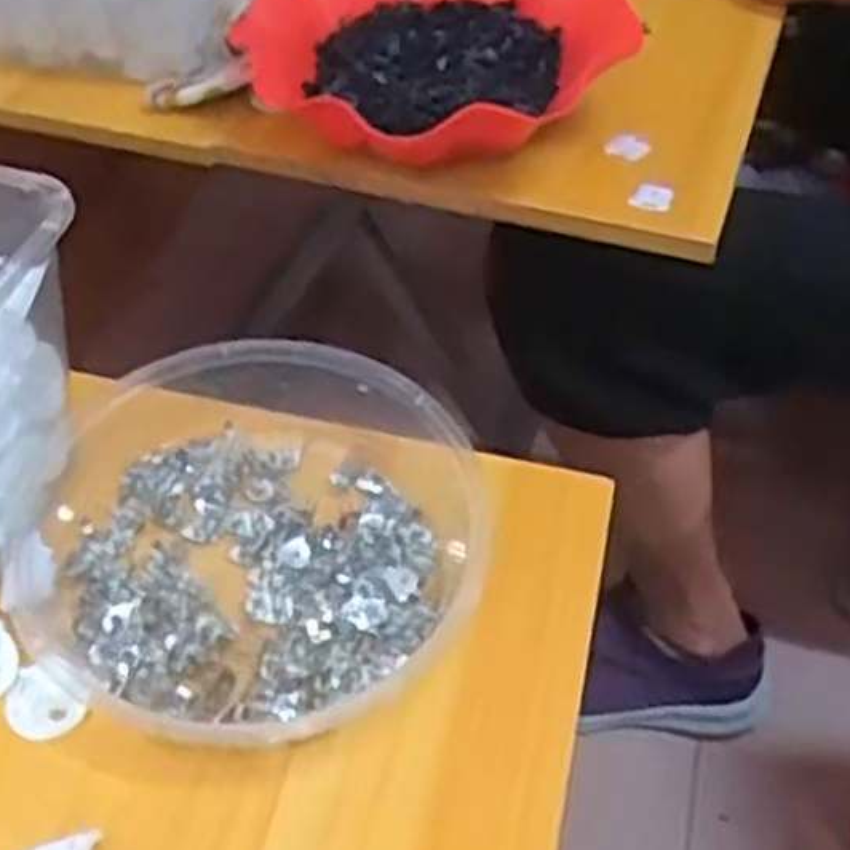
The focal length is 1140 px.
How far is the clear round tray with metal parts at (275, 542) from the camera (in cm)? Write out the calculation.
Edge pixels: (12, 551), (489, 551)
True span ≈ 19.6 cm
Span in the image = 489 - 12 = 477 px
Depth = focal length * true span / span in the image = 1140 * 19.6 / 477 = 46.8 cm
